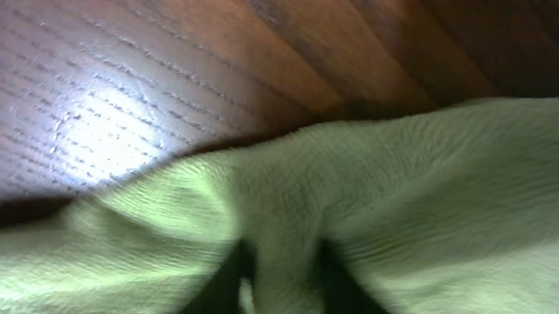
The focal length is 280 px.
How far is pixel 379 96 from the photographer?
0.263 feet

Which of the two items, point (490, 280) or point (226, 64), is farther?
point (490, 280)

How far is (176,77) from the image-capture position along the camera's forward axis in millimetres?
75

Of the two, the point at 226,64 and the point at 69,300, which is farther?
the point at 69,300

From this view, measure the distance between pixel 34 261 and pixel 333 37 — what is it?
0.360 ft

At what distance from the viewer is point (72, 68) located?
0.238 feet

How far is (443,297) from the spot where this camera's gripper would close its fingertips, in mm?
63

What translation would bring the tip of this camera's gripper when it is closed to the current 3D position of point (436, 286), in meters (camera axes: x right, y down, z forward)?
(0.056, 0.011, 0.003)

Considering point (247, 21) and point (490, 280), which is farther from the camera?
point (490, 280)

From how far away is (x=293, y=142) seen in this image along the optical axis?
0.263ft

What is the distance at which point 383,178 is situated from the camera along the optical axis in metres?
0.08

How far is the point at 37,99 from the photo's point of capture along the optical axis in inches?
2.94

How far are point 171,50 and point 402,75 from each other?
63 mm

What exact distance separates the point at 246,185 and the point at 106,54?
5.0 centimetres

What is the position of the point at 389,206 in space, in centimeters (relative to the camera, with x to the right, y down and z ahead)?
(3.3, 1.5, 8.3)

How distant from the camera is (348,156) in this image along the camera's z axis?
0.259 ft

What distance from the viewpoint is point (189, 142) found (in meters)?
0.08

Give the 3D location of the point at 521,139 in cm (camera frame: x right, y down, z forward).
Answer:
(6.6, -0.4, 7.6)

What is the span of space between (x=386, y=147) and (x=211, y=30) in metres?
0.06

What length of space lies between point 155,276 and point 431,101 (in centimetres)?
10.1

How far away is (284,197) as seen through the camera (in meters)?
0.08

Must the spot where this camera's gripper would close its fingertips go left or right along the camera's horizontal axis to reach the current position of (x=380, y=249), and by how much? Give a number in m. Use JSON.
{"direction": "right", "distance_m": 0.031}

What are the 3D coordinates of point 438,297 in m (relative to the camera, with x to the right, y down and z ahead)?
(0.059, 0.052, 0.102)
